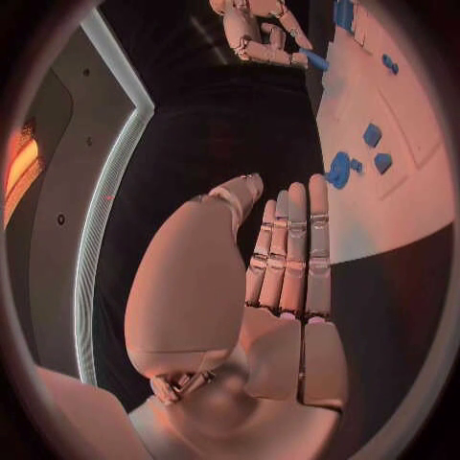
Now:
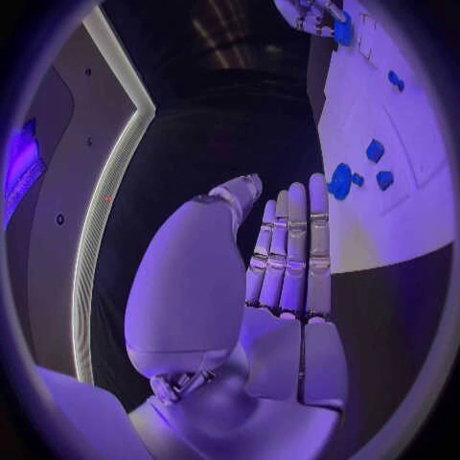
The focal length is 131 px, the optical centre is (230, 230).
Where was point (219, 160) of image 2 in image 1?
[219, 156]
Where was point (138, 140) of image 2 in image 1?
[137, 139]
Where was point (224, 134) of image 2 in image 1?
[223, 130]
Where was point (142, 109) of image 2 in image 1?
[141, 108]
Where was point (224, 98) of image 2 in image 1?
[223, 94]
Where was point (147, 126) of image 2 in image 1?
[146, 124]
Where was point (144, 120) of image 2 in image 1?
[143, 118]
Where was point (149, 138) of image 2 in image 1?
[148, 137]
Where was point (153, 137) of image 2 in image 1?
[153, 136]
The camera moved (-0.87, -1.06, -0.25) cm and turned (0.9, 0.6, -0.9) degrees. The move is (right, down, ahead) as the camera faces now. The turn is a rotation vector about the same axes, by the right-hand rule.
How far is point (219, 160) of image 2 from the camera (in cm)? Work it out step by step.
Match in image 1: (219, 156)
Lens distortion: too large to triangulate
Estimated depth ≈ 84.9 cm
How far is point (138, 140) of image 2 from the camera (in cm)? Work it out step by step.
Match in image 1: (137, 139)
Lens distortion: too large to triangulate
Estimated depth ≈ 129.1 cm
